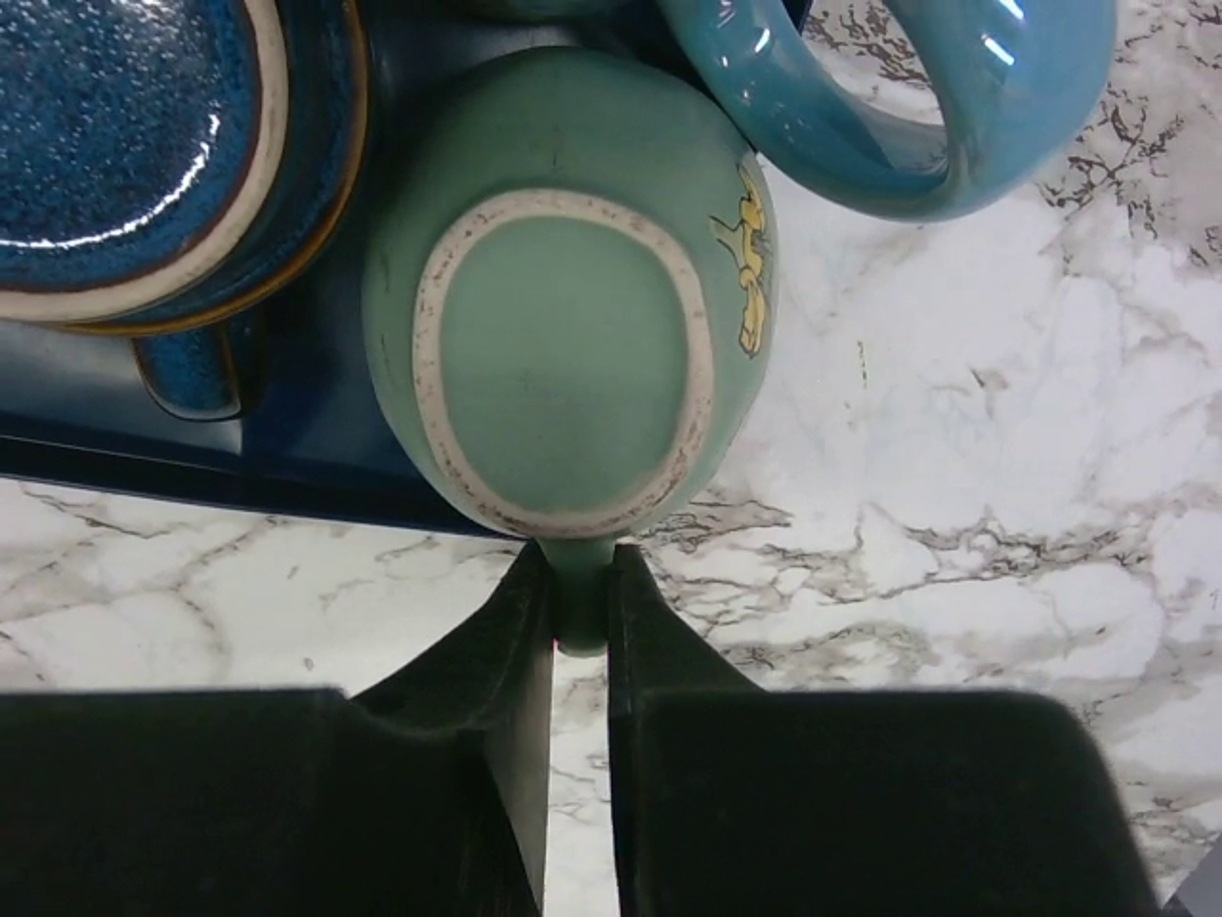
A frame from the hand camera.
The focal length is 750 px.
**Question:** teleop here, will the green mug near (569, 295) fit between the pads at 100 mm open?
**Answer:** yes

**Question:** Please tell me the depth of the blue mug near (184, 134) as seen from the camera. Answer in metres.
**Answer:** 0.071 m

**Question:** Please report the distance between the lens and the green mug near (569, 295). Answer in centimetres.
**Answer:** 9.7 cm

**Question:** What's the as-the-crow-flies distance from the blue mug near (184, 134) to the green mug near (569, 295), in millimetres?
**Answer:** 45 mm

